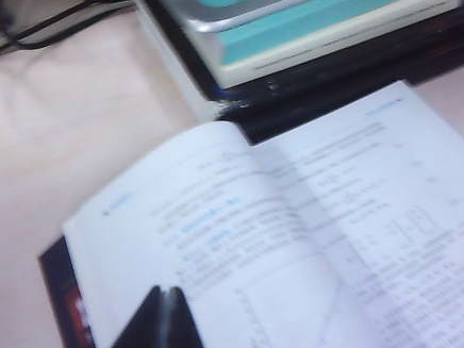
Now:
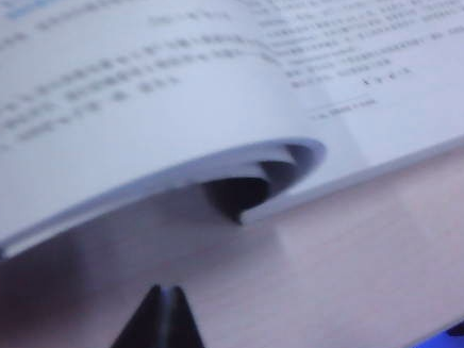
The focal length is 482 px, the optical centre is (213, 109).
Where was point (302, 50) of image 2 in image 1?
out of view
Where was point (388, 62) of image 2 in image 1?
out of view
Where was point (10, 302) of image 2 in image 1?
out of view
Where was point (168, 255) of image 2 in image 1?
out of view
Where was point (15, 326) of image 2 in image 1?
out of view
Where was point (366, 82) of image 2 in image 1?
out of view
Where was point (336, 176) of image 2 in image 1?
out of view
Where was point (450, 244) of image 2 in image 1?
out of view
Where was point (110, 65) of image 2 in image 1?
out of view
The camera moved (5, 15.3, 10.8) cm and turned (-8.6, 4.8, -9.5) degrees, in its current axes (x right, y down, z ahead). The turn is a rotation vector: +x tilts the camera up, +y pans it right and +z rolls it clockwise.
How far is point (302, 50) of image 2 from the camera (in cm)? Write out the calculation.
Same point in image 1: out of view, so can't triangulate
Depth by eye ≈ 20.5 cm
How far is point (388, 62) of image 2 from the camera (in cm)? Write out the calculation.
Same point in image 1: out of view, so can't triangulate
Depth by eye ≈ 21.0 cm
